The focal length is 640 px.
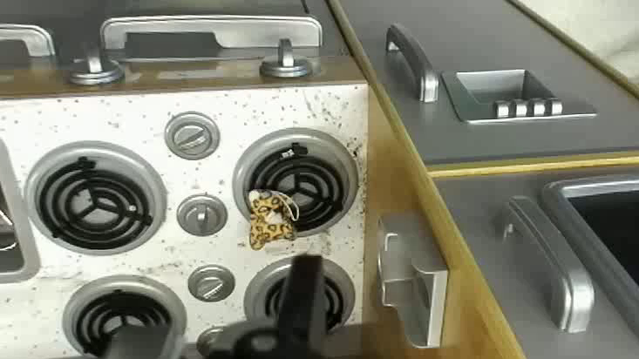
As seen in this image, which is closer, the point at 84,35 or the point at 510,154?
the point at 510,154

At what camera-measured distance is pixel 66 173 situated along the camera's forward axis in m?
0.654

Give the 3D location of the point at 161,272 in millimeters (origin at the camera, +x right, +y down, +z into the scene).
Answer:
(-175, 105, 740)

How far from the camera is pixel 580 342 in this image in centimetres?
32.5

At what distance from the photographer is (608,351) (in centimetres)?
31.9

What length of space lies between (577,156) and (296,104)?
0.955ft

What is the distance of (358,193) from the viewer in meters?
0.711

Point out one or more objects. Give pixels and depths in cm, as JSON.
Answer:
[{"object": "white stovetop", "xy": [348, 98], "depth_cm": 66.0}]

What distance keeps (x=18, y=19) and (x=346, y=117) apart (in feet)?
1.224

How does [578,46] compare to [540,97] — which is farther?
[578,46]

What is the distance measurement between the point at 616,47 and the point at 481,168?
37.36 inches

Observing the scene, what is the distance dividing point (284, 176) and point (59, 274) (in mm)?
265

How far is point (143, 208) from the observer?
68.7 centimetres

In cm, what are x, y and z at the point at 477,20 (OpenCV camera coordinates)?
(19.5, -19.6, 78.0)

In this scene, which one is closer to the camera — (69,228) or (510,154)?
(510,154)

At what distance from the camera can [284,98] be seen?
0.653m

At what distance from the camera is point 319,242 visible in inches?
29.30

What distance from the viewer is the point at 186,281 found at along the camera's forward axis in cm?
74.9
